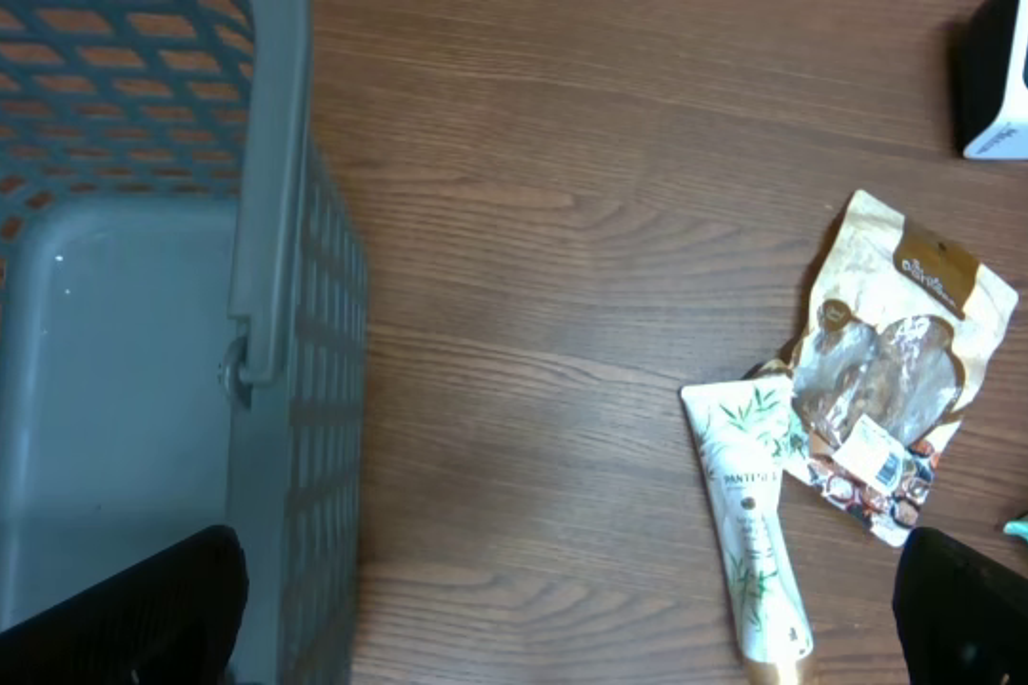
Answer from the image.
> If I flick the tube sideways toward whichever left-or-right border of the image is farthest, does it go left or right?
left
> Suppose the arm on whichever side of the frame is closer handles the tube. Is that the left-side arm?
no
